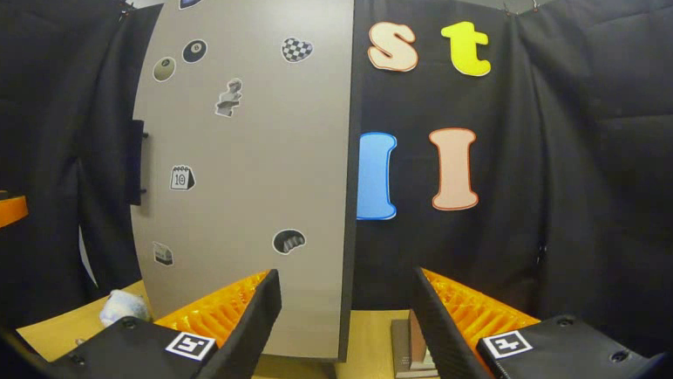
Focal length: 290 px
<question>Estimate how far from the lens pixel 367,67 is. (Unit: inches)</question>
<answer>Approx. 32.0 inches</answer>
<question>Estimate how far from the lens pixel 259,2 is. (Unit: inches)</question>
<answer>Approx. 13.4 inches</answer>
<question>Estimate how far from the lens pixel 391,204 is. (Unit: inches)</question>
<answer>Approx. 31.8 inches</answer>
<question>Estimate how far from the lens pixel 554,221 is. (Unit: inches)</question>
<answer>Approx. 23.8 inches</answer>
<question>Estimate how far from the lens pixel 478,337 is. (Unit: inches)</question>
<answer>Approx. 3.2 inches</answer>
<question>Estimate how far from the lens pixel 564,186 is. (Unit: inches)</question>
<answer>Approx. 23.4 inches</answer>
